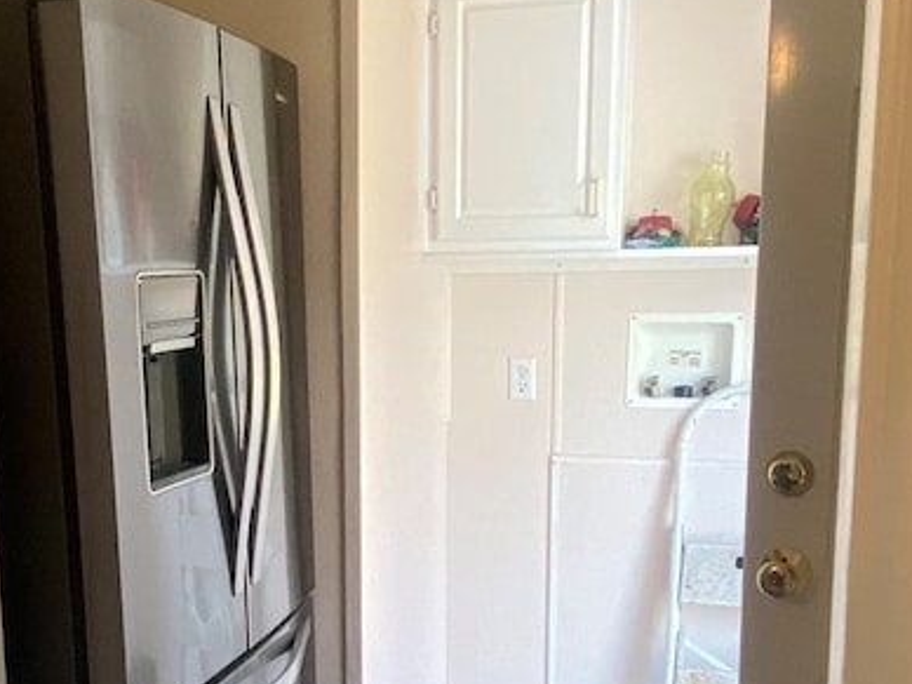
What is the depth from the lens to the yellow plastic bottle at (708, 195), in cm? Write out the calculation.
Opposite edges: (716, 153), (708, 247)
Real span across the view: about 23.2 cm
Span in the image = sqrt((716 - 708)^2 + (247 - 153)^2) = 94 px
Focal length: about 1230 px
Distance from the camera = focal length * real span / span in the image = 1230 * 23.2 / 94 = 303.6 cm
